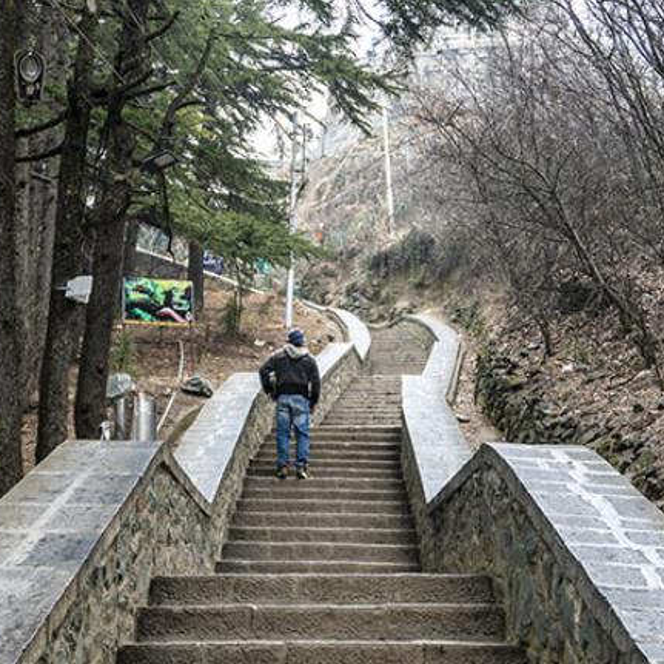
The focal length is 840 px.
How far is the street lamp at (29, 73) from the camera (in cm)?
591.8
